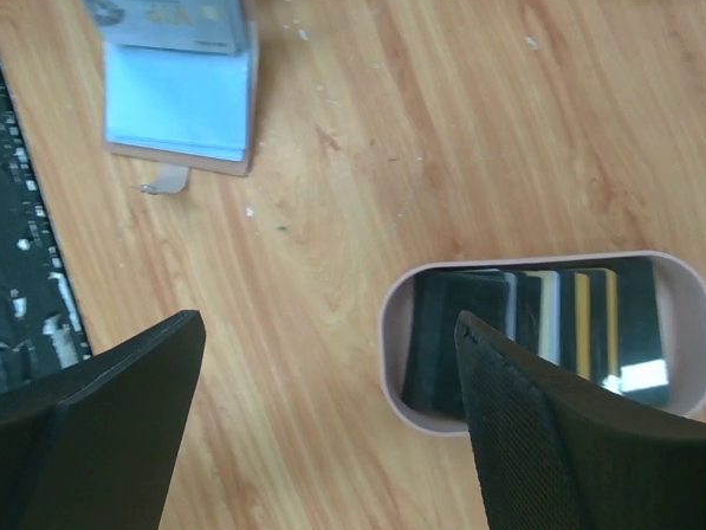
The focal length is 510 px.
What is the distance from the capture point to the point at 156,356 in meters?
0.11

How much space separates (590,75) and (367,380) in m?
0.25

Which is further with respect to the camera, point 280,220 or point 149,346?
point 280,220

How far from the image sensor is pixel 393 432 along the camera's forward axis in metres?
0.34

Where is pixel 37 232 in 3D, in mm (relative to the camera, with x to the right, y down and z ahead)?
(-224, -23, 354)

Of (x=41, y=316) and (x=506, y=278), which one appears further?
(x=41, y=316)

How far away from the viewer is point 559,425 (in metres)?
0.08

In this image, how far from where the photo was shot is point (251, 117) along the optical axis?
1.072ft

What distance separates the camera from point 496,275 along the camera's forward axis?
30.1 centimetres

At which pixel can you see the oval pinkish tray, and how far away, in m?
(394,372), 0.316 m

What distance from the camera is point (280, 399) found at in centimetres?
34.5

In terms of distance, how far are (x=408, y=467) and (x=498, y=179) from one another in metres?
0.20

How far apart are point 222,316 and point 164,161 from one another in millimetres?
114

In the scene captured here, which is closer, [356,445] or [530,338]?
[530,338]

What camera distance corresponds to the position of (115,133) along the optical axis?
13.04 inches

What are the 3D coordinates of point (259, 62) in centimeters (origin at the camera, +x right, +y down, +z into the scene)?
(-6.4, -13.9, 34.4)

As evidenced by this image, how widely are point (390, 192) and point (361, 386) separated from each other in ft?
0.43

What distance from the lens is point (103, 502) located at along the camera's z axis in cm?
8.9

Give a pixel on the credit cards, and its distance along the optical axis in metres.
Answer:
(545, 330), 0.308 metres
